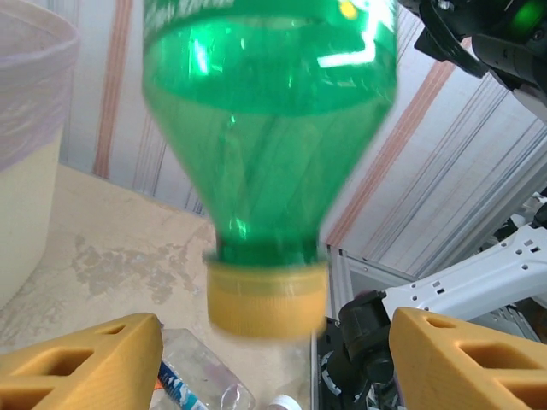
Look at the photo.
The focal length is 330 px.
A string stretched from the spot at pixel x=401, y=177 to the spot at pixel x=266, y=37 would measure 64.2 centimetres.
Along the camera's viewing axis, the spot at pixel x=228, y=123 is 7.4 centimetres out.
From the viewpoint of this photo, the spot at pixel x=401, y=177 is 65.5 centimetres away.
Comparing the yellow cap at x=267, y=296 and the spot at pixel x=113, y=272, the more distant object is the spot at pixel x=113, y=272.
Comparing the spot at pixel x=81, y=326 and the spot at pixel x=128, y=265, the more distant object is the spot at pixel x=128, y=265.
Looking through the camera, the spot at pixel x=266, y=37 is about 6.8 centimetres away.
